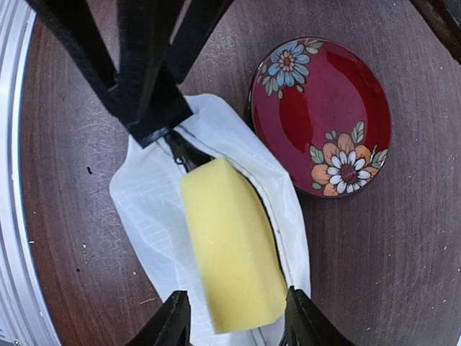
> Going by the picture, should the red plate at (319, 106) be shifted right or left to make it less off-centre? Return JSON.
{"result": "left"}
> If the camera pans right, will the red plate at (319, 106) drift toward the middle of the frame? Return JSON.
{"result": "yes"}
